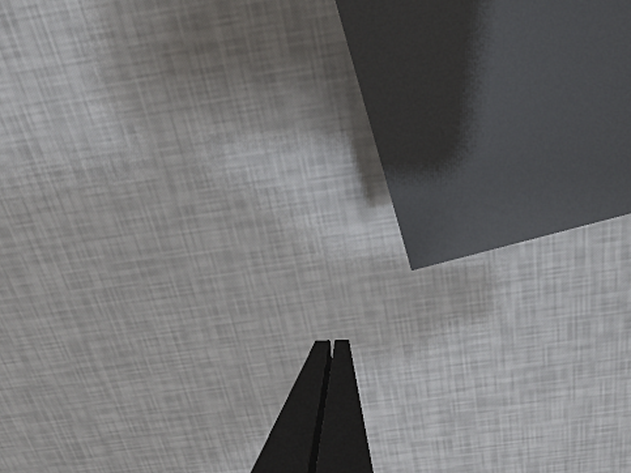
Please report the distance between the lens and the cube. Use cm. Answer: 8.1
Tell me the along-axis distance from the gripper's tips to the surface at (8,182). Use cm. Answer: 5.6
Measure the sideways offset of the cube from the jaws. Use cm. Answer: right 3.5
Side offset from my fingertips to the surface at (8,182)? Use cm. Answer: left 10.7
